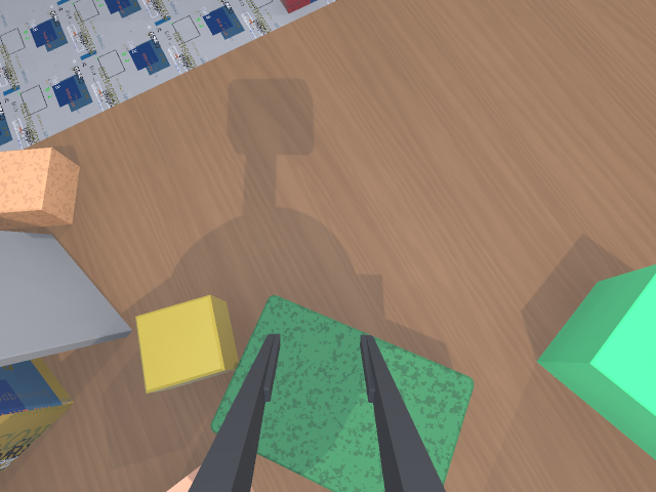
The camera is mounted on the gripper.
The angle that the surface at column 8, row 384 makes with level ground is 90°.
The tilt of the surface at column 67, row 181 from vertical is 0°.
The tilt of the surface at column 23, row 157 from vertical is 90°.
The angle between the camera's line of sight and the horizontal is 74°.
